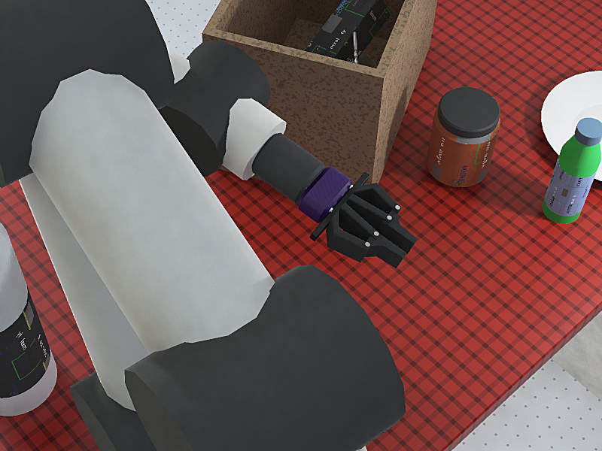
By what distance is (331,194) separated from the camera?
90.8 cm

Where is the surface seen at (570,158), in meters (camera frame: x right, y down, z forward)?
(0.299, -0.074, 1.111)

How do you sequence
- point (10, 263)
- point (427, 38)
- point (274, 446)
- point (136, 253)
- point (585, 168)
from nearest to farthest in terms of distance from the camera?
1. point (274, 446)
2. point (136, 253)
3. point (10, 263)
4. point (585, 168)
5. point (427, 38)

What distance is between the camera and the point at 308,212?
2.984 ft

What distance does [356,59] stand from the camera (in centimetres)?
119.8

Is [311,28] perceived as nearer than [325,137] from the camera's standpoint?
No

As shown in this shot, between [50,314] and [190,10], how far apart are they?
1.79 meters

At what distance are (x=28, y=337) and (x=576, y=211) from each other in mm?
637

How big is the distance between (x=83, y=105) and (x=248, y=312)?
0.15 metres

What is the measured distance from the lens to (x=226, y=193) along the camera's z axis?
121.0cm

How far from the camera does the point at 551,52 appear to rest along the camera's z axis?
1367 mm

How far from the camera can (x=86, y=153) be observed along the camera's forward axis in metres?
0.57

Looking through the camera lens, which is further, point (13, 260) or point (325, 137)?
point (325, 137)

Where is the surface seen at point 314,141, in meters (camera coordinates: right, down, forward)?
(0.016, -0.095, 1.135)

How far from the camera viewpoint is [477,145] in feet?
3.79

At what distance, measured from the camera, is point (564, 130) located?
1.27m

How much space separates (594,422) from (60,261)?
5.192 ft
